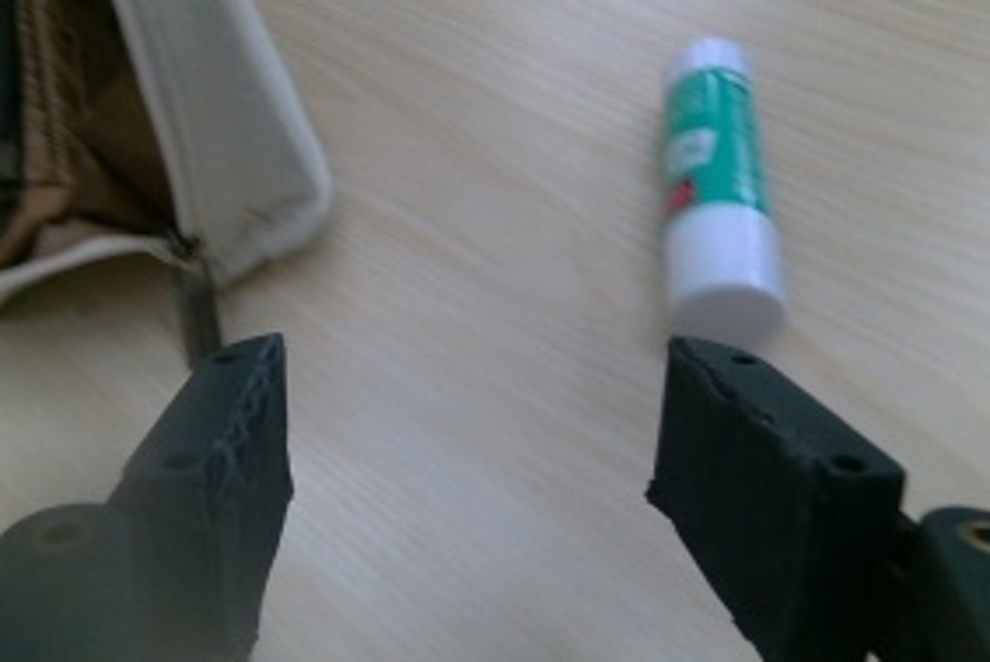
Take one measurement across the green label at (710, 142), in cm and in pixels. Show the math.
Physical size ≈ 2.3 cm
Edge pixels: (667, 144), (758, 140)
Size in the image = √((758 - 667)² + (144 - 140)²) = 91 px
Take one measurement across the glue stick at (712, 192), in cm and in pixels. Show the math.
Physical size ≈ 2.3 cm
Edge pixels: (666, 192), (764, 192)
Size in the image = 764 - 666 = 98 px
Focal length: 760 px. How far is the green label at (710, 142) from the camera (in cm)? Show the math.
Distance = focal length × physical size / size in the image = 760 × 2.3 / 91 = 19.2 cm
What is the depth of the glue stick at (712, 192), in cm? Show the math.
Distance = focal length × physical size / size in the image = 760 × 2.3 / 98 = 17.8 cm
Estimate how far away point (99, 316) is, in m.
0.202
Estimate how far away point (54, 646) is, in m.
0.053
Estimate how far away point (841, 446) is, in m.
0.073
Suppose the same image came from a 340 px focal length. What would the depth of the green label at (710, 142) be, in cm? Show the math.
Distance = focal length × physical size / size in the image = 340 × 2.3 / 91 = 8.6 cm
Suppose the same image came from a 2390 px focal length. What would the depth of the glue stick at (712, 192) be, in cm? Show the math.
Distance = focal length × physical size / size in the image = 2390 × 2.3 / 98 = 56.1 cm
